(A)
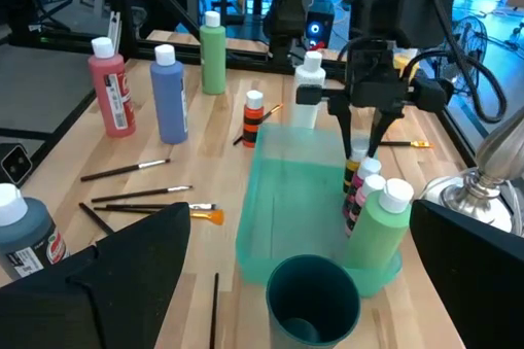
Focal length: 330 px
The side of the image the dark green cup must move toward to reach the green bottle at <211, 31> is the left.
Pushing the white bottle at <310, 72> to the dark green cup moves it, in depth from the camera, closer
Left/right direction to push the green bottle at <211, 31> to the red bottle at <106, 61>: left.
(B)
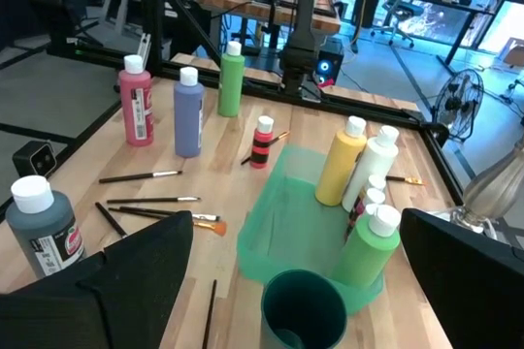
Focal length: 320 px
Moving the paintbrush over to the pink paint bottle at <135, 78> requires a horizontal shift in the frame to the left.
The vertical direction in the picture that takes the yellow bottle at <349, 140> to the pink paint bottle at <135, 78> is up.
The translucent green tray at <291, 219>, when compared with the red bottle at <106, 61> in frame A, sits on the right.
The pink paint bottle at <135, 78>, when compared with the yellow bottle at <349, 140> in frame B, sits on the left.
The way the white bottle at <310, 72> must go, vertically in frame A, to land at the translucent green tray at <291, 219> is down.
